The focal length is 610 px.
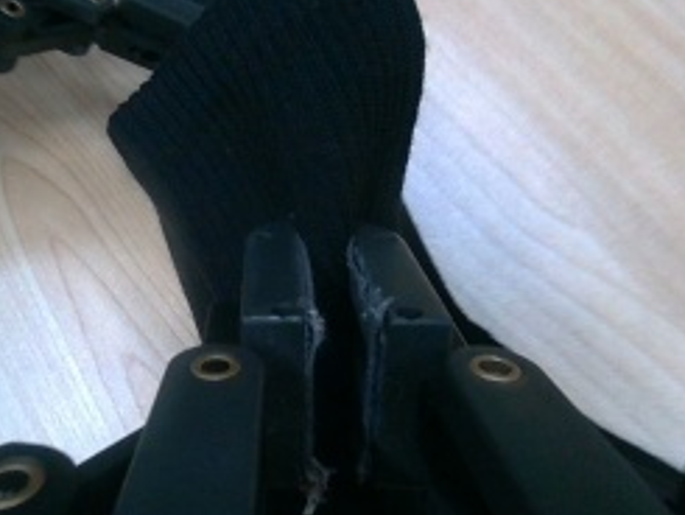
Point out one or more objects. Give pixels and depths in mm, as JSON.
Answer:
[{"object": "cloth", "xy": [297, 90], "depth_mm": 106}]

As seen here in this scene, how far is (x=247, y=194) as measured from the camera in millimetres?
121

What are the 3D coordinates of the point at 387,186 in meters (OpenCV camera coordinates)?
(0.008, -0.013, 0.117)

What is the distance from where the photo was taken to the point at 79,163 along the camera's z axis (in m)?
0.203

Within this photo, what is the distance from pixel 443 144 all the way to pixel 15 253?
147mm

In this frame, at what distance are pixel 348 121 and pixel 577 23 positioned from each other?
147 millimetres

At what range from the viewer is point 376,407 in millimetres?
83

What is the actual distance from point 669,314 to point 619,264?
0.018m

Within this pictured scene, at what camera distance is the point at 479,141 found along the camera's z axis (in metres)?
0.203

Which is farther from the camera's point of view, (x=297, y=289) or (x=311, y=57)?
(x=311, y=57)

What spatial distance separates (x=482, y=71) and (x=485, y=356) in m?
0.157

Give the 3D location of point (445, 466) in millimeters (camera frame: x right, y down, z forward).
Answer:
(11, 23, 71)

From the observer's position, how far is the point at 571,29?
21.7cm

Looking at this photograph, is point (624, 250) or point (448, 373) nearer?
point (448, 373)

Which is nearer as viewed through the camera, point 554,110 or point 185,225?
point 185,225

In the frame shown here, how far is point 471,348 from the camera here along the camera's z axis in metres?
0.079

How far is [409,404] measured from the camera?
0.082 m

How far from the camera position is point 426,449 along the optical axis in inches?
3.13
